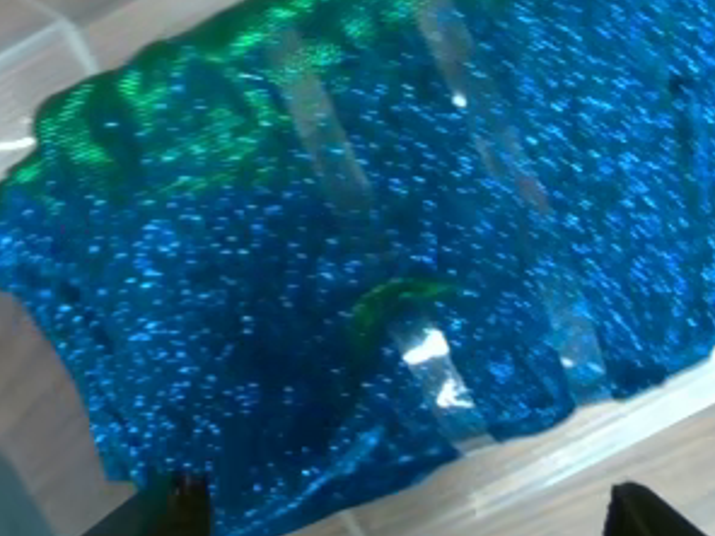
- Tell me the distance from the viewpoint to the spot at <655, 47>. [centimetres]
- 22.6 cm.
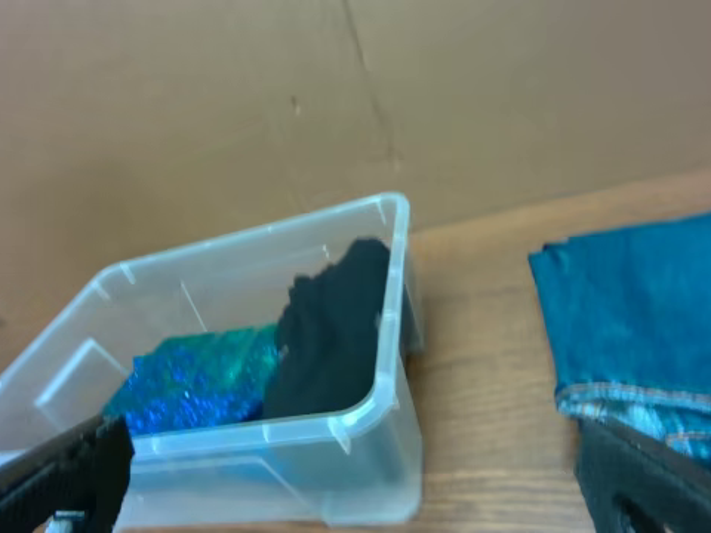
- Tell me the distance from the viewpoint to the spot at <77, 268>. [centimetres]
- 82.4 cm.
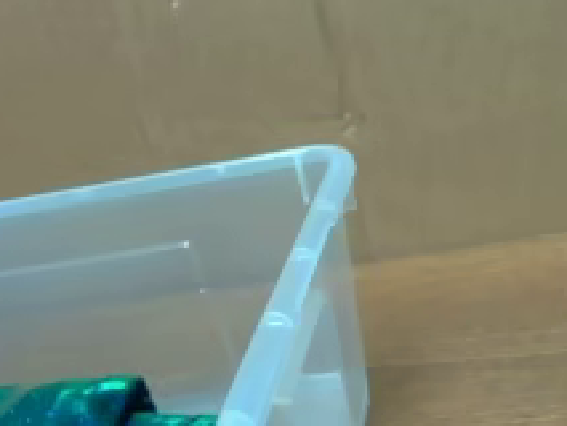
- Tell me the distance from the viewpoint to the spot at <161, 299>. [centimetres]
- 49.4 cm.
